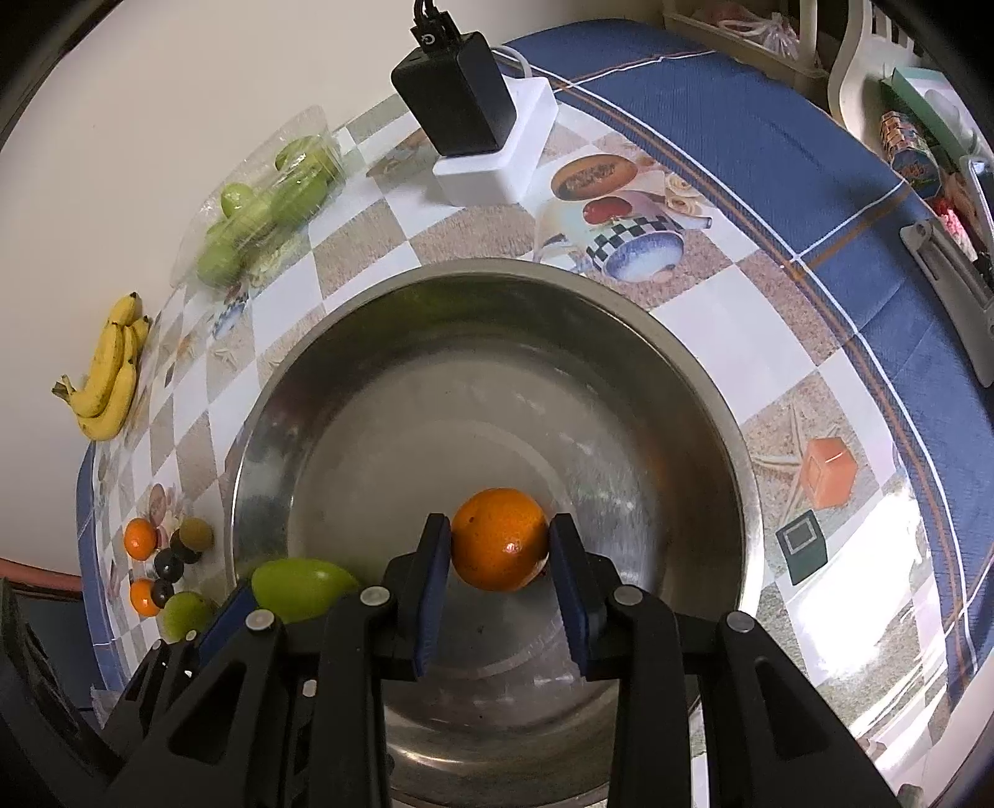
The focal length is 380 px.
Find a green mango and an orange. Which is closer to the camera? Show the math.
Green mango: pixel (298, 590), depth ≈ 13.9 cm
Orange: pixel (498, 528), depth ≈ 11.6 cm
Comparison: 11.6 < 13.9
Closer to the camera: orange
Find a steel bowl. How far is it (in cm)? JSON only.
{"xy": [453, 380], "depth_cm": 17.1}
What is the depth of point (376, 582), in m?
0.16
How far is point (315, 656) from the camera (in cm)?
6.2
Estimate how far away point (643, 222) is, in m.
0.16
